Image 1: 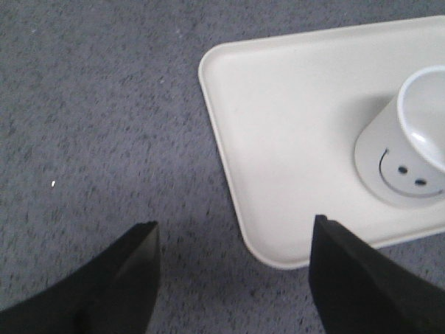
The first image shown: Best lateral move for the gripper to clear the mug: left.
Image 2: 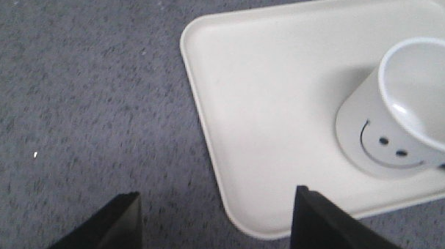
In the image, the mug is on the right.
